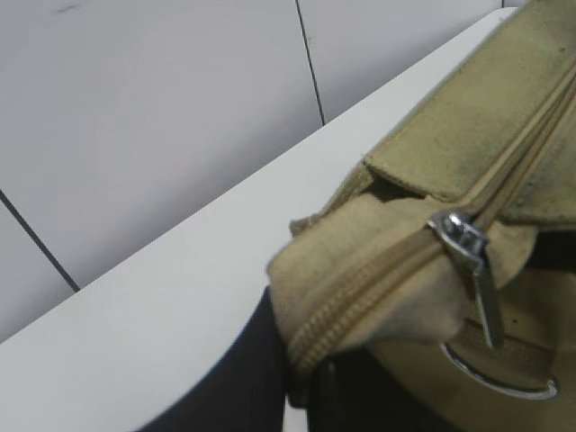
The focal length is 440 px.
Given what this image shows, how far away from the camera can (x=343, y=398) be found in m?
0.07

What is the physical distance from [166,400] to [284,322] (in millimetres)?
274

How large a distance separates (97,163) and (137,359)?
181 mm

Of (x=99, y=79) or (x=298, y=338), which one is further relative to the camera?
(x=99, y=79)

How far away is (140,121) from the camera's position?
42.7 centimetres

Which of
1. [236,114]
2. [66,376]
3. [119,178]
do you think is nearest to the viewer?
[66,376]

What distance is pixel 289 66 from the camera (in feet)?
1.73

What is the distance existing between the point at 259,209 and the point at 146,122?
0.14 meters

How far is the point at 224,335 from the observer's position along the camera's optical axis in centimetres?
35.1

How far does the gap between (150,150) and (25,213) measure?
0.12 m

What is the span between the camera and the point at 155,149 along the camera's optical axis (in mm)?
447

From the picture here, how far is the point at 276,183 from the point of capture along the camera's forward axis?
0.49 metres

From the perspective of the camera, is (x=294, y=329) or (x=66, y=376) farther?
(x=66, y=376)

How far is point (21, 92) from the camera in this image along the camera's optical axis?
0.35 m

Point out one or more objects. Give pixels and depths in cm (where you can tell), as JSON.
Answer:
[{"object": "grey wall", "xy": [136, 108], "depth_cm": 41.9}, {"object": "zipper strip", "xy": [360, 288]}]

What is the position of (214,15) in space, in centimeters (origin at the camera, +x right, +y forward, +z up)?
(-7.2, 43.8, 18.2)

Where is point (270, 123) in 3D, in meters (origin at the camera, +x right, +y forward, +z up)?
(-0.021, 0.538, 0.094)

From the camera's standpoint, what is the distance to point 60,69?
365 mm
